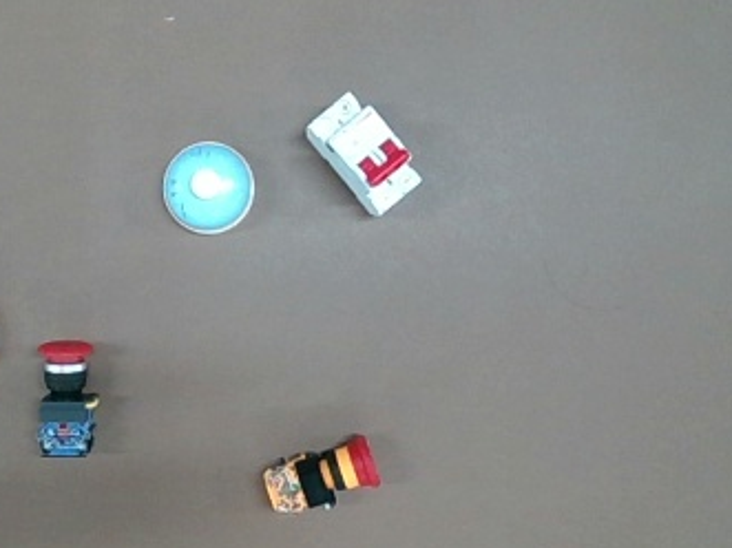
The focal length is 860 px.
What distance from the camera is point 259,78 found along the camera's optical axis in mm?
606

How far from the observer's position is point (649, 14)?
642mm

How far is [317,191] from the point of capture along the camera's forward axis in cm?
61.3

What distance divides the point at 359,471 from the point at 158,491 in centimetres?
14.7

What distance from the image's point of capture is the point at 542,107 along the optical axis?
633 mm

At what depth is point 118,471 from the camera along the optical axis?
59.8 cm

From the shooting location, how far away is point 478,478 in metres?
0.63

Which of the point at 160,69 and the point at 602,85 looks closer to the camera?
the point at 160,69

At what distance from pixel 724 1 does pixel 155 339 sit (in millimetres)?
472

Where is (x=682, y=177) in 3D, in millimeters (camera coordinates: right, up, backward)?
(224, 68, -647)

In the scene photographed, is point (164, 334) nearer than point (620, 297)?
Yes

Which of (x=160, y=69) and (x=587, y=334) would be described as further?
(x=587, y=334)

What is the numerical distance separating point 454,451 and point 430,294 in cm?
11.5

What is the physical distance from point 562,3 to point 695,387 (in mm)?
293

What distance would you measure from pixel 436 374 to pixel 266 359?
0.12 metres

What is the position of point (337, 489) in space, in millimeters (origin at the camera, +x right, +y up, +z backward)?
(-22, -156, -618)

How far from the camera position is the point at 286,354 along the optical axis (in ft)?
2.01

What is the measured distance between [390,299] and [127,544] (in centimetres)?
26.1

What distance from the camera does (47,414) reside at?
0.56 meters

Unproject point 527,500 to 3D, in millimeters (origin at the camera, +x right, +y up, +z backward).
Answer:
(116, -165, -637)

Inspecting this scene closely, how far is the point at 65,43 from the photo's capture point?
588 millimetres
